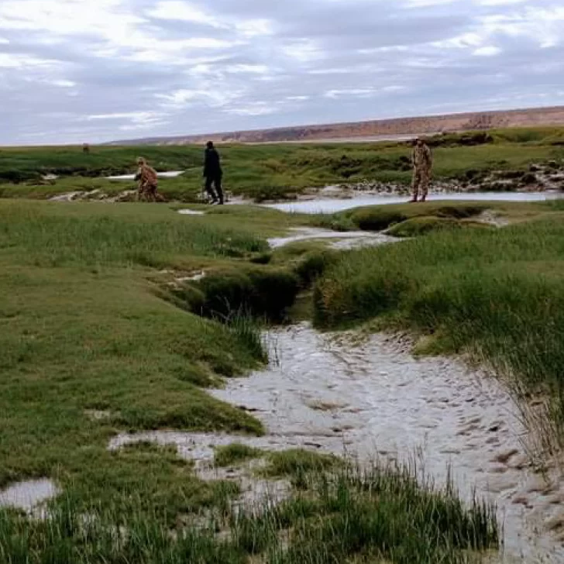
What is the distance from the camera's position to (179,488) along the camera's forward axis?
308 inches

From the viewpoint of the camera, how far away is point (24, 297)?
50.5 feet

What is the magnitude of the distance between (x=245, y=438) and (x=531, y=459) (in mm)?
3095

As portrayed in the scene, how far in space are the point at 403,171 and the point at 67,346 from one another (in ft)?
167

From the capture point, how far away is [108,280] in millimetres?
17375

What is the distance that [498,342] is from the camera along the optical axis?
40.1 ft

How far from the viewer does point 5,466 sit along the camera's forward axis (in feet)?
27.3

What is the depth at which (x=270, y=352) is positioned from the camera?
15500mm

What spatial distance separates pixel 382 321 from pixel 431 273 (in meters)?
1.45

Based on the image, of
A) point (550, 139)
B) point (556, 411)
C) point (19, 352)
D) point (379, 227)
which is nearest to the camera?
point (556, 411)

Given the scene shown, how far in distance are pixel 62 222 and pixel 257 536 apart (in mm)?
20006

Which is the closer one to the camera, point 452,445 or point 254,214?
point 452,445

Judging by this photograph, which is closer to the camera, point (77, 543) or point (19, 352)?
point (77, 543)

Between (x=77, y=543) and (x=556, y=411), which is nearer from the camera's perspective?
(x=77, y=543)

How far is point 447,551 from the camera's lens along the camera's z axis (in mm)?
6105

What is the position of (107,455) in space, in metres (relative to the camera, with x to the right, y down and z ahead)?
(-1.72, 1.71, 8.67)

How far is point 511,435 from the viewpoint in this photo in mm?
9797

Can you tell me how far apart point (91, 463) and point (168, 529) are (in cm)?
174

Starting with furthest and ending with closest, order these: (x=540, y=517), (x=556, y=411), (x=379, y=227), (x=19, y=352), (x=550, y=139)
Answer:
(x=550, y=139) > (x=379, y=227) > (x=19, y=352) > (x=556, y=411) > (x=540, y=517)

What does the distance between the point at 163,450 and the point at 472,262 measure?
9.58 meters

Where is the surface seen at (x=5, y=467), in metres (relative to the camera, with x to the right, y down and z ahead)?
(-2.61, 1.75, 8.30)

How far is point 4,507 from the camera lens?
741 cm

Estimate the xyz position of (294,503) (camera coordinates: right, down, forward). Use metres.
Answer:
(0.10, 1.82, 7.22)
